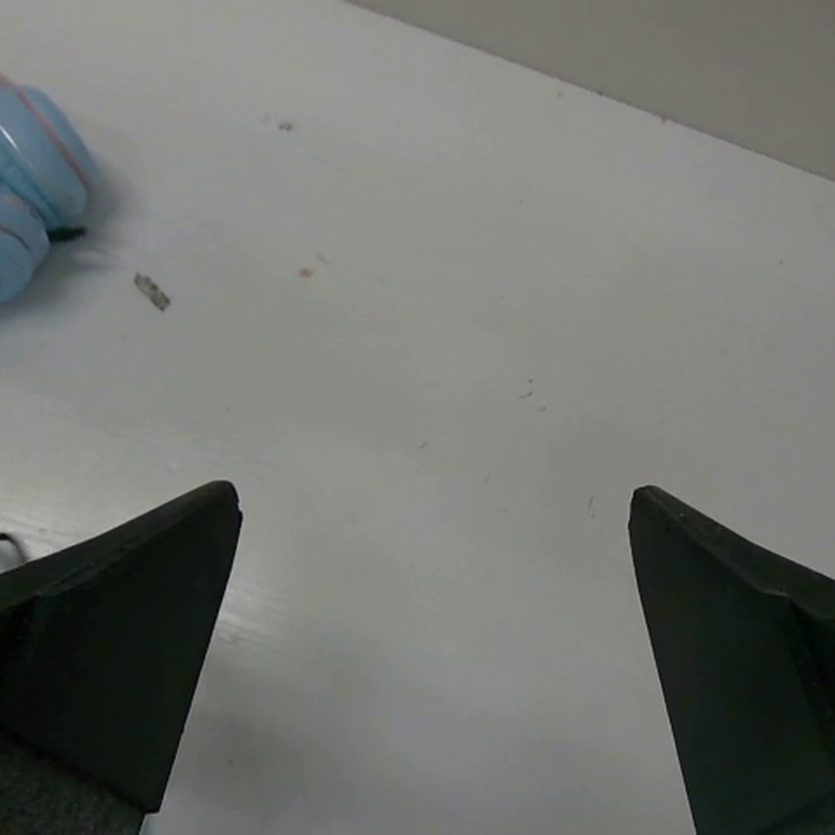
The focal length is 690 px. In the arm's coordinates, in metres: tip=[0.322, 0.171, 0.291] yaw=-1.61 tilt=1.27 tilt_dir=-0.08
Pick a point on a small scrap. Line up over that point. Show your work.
Small scrap: at (146, 286)
Going straight down, the gripper lands at: (381, 623)
Gap right in the picture ≈ -0.164 m
Gap up in the picture ≈ 0.208 m
Picture right, in the arm's axes = (cos(yaw), sin(yaw)) = (cos(-1.61), sin(-1.61)) = (-0.039, -0.999)
Picture up, in the arm's axes = (-sin(yaw), cos(yaw)) = (0.999, -0.039)
Move = gap right * picture right + gap up * picture up = -0.164 * (-0.039, -0.999) + 0.208 * (0.999, -0.039) = (0.214, 0.156) m
Goal = tip + move = (0.322, 0.171) + (0.214, 0.156) = (0.536, 0.327) m
Length of the move = sqrt(0.214^2 + 0.156^2) = 0.265 m
Lined up before moving (within 0.02 m)? 0.265 >= 0.02, so no
